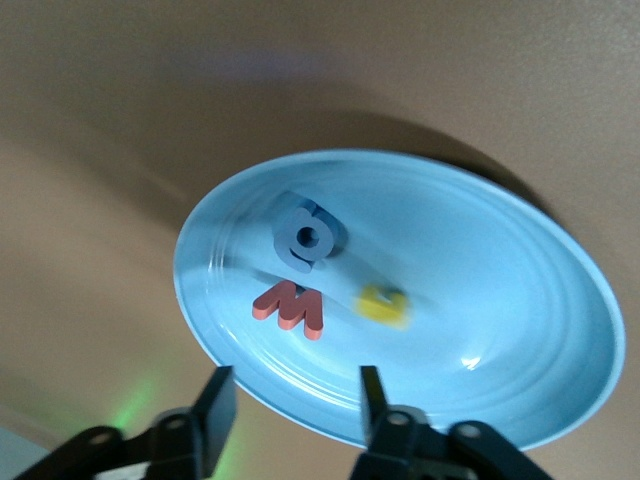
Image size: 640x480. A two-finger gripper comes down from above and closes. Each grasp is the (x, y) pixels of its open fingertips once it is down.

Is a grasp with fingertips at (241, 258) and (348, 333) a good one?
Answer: Yes

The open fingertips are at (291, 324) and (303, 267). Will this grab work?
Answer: Yes

